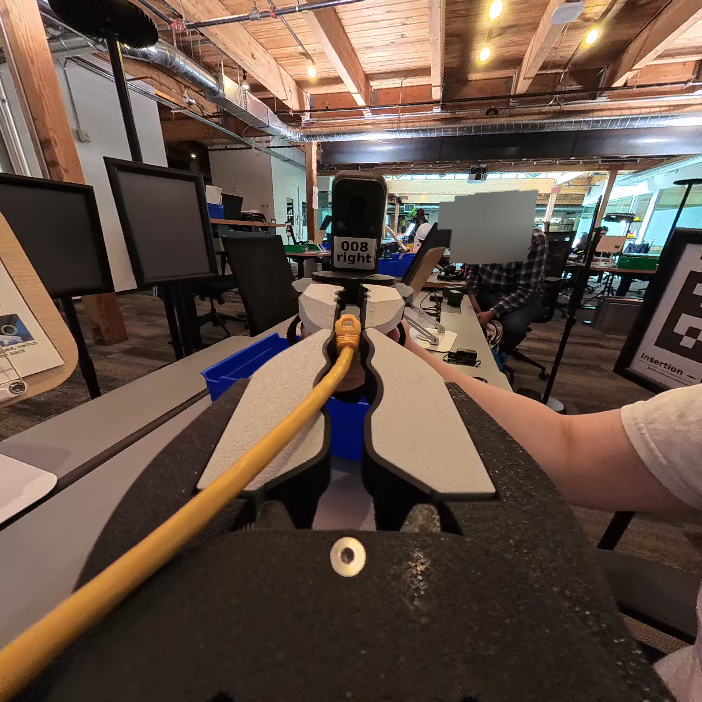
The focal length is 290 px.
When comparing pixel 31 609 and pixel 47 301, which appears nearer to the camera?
pixel 31 609

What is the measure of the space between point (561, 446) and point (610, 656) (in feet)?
1.116

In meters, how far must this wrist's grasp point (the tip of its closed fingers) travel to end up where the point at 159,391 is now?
0.571

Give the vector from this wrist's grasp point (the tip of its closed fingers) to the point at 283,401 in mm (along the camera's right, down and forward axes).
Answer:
(-19, 23, -58)

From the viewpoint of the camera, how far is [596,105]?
4.536 meters

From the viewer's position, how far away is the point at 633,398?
210.1 centimetres

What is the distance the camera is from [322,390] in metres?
0.088

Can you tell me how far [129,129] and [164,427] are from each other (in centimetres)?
187.2

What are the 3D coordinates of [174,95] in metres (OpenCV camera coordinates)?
(-2.800, -4.067, 4.684)

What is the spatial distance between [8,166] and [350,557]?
5332 millimetres

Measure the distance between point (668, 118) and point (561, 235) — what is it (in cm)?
470.2

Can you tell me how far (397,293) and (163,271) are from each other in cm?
89.1

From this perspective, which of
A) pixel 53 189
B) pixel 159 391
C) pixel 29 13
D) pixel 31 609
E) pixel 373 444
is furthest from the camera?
pixel 29 13

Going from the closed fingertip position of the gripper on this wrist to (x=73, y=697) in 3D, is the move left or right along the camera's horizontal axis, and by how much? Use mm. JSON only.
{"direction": "left", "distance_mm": 33}

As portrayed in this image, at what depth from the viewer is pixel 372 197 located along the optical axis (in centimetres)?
24.0

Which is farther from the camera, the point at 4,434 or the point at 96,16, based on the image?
the point at 4,434

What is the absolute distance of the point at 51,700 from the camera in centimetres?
3.7

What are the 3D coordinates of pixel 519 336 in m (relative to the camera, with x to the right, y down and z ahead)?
(1.086, -0.091, 1.899)

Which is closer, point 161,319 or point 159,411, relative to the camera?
point 159,411

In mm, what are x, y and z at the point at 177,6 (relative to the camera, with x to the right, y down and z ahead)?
(-1778, -3542, 3024)

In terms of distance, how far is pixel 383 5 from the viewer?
3472mm

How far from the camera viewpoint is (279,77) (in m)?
4.795

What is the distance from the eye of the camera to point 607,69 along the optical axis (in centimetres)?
449.4

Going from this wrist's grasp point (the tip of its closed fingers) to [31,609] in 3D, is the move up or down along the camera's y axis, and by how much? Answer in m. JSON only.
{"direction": "down", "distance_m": 0.218}

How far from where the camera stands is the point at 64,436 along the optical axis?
1.437 ft

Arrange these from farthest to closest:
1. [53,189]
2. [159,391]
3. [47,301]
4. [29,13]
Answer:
[29,13], [53,189], [159,391], [47,301]

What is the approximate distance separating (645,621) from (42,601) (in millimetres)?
624
